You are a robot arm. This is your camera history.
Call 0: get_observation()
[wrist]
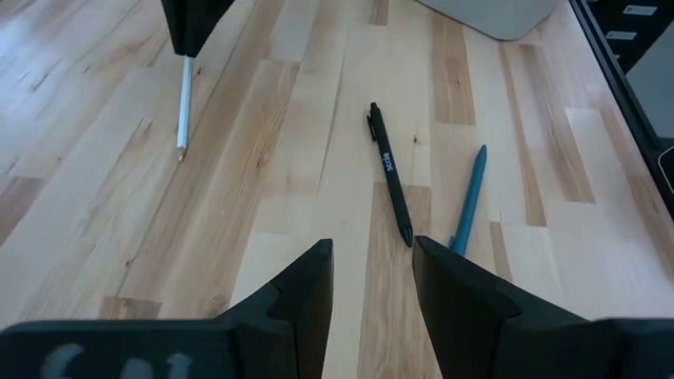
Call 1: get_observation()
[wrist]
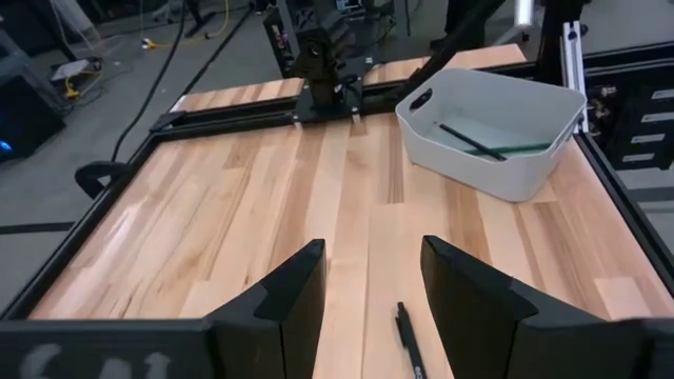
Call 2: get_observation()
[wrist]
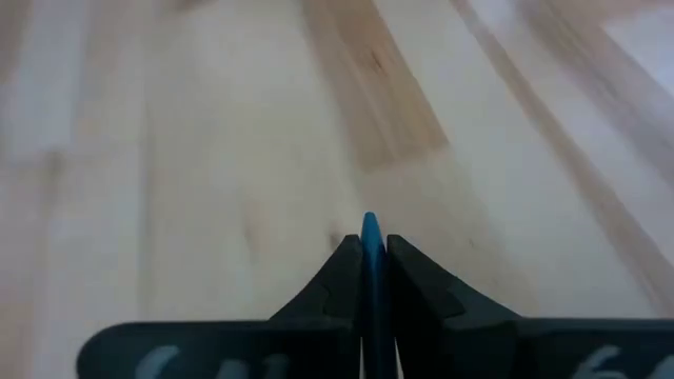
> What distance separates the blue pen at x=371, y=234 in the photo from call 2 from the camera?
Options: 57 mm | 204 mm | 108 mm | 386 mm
108 mm
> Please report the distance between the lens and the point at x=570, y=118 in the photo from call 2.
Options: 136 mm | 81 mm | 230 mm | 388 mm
136 mm
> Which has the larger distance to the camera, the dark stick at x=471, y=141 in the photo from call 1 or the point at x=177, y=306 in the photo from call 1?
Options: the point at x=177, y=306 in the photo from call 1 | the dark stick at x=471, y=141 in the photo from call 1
the dark stick at x=471, y=141 in the photo from call 1
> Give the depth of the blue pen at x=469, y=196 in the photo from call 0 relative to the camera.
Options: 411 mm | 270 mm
270 mm
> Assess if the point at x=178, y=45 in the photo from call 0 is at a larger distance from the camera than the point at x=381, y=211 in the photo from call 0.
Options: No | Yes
Yes
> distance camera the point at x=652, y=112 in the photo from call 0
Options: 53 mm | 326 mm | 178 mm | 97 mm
326 mm
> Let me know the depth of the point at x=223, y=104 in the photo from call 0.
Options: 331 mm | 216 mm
331 mm
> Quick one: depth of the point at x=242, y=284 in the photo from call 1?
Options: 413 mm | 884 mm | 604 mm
413 mm
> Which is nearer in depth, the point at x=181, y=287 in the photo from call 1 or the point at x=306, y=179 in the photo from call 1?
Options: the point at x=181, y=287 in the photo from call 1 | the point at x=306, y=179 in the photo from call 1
the point at x=181, y=287 in the photo from call 1
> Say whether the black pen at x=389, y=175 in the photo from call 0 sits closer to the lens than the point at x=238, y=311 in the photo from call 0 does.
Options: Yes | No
No
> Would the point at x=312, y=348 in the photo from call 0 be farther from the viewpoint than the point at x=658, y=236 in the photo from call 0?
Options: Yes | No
No
